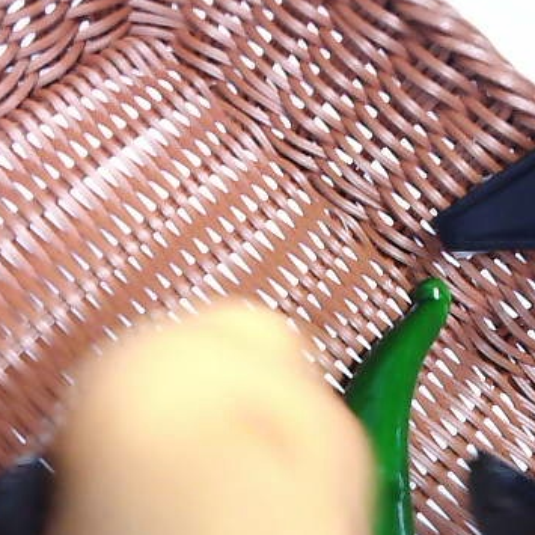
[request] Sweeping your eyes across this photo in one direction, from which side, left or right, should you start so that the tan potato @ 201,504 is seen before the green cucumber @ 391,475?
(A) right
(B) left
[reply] B
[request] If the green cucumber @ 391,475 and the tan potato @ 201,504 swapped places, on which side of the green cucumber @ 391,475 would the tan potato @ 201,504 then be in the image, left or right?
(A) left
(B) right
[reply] B
